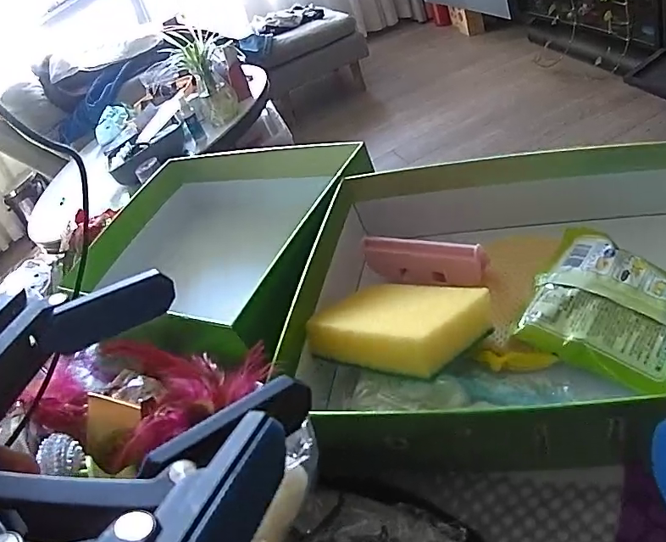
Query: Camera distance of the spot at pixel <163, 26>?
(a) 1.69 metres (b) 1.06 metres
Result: a
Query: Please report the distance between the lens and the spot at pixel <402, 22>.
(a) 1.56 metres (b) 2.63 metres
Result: b
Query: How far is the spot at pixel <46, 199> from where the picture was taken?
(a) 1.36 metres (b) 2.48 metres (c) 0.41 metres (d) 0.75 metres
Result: a
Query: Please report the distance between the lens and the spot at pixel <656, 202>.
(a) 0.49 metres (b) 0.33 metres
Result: b
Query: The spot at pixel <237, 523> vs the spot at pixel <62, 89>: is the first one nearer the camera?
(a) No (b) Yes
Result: b
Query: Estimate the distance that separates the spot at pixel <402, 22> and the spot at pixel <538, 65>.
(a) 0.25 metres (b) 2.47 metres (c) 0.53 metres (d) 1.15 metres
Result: d
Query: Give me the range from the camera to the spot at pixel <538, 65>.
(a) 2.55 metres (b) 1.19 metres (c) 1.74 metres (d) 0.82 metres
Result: c
